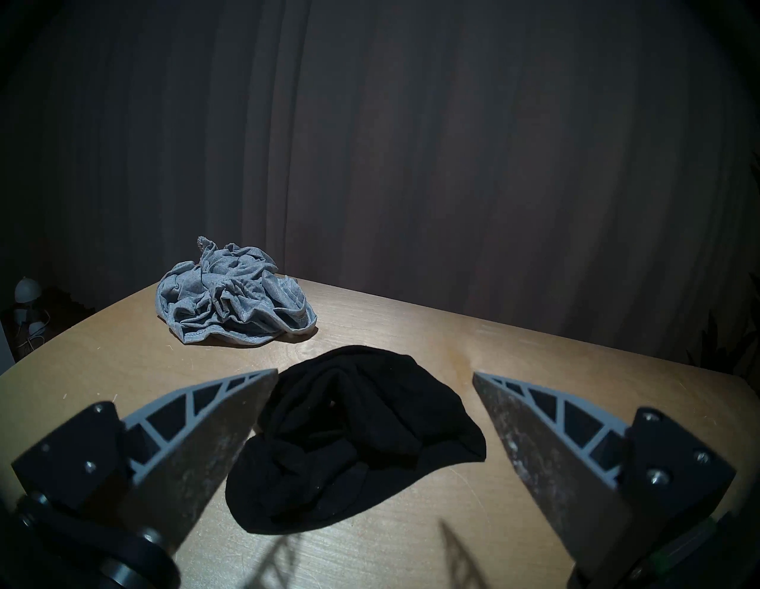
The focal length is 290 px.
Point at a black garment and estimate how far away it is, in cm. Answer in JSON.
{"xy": [357, 422], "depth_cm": 18.8}
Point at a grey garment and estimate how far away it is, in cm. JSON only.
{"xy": [228, 295], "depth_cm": 30.4}
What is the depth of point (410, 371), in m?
0.231
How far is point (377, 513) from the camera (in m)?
0.177
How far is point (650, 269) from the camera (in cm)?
80.1
